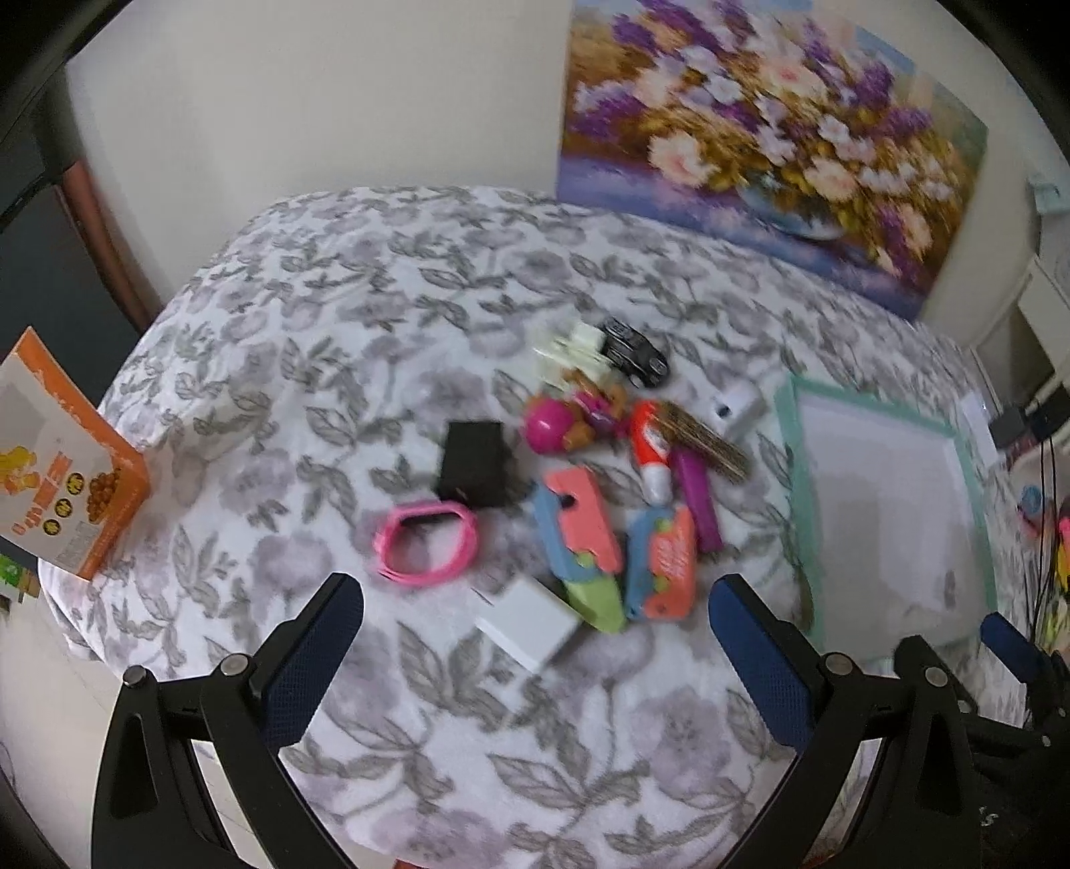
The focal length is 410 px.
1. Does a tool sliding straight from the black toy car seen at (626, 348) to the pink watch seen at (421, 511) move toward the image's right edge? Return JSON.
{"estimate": "no"}
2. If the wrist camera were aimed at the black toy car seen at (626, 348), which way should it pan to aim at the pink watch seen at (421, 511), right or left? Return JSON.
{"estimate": "left"}
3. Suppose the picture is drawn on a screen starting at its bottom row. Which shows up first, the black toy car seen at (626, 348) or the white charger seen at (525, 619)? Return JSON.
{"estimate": "the white charger"}
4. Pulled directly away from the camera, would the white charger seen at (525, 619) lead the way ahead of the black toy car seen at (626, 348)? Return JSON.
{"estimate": "no"}
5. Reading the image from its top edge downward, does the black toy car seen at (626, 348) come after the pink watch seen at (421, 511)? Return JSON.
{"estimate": "no"}
